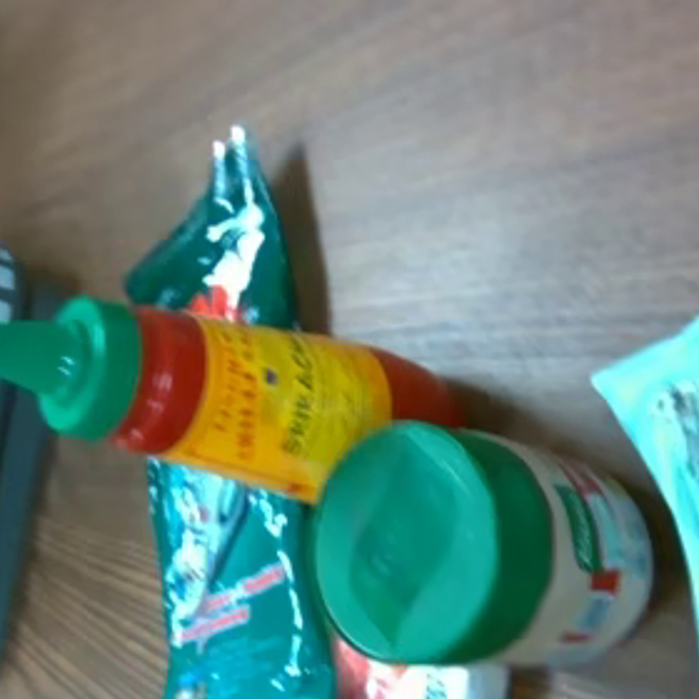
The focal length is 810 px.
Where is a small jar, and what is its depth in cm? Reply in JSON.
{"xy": [483, 547], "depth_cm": 19.8}
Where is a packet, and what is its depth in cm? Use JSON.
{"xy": [250, 682], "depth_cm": 32.7}
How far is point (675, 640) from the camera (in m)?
0.236
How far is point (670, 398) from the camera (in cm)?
21.4
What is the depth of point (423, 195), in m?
0.343
